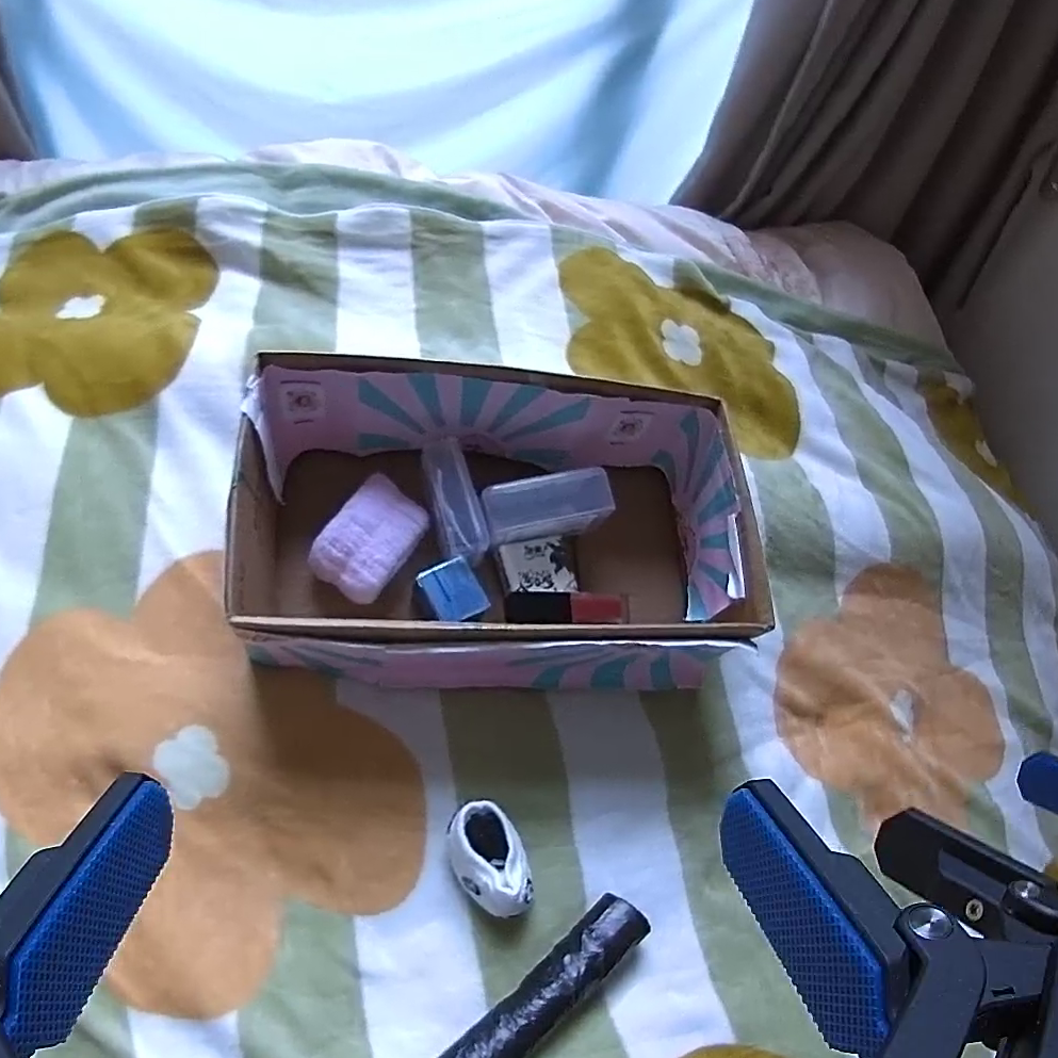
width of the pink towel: 5 cm
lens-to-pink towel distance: 42 cm
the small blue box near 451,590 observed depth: 41 cm
